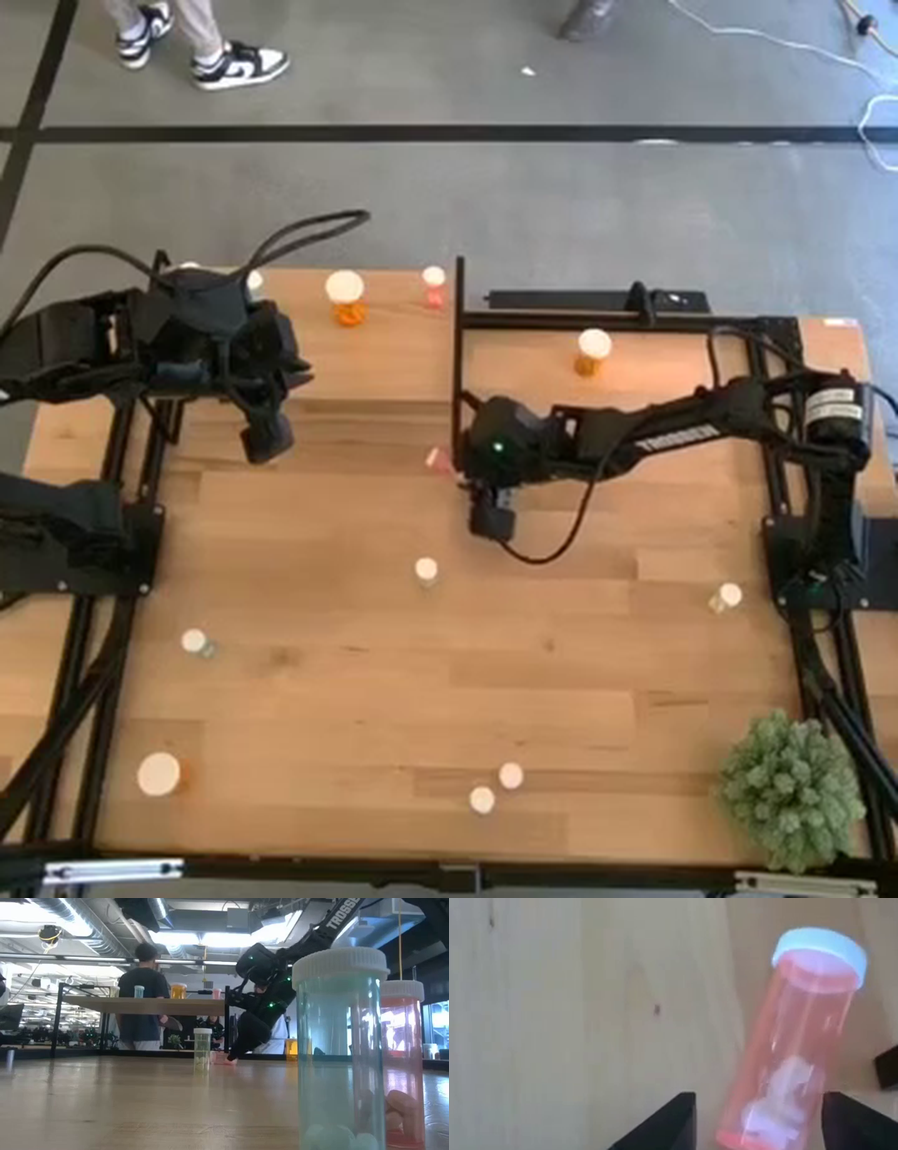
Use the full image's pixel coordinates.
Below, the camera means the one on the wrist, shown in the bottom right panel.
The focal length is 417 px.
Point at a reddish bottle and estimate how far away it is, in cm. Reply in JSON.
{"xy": [785, 1054], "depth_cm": 11.1}
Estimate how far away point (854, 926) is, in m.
0.137
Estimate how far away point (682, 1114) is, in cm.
9.2
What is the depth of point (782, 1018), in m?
0.114
